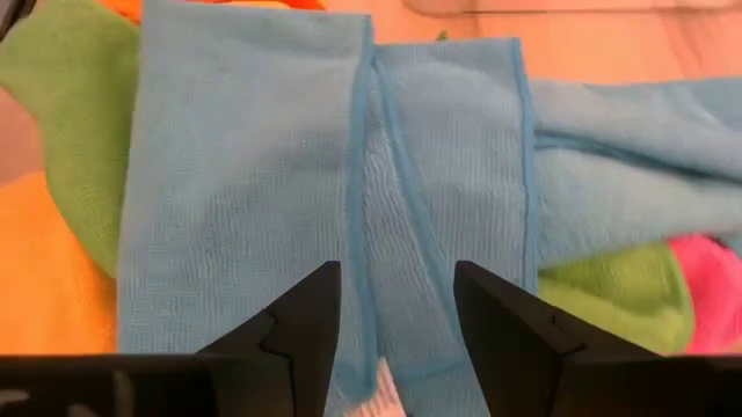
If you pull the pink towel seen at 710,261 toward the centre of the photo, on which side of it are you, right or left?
Left.
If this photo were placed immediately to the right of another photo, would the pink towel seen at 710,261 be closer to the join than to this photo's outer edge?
No.
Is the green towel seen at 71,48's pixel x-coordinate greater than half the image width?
No.
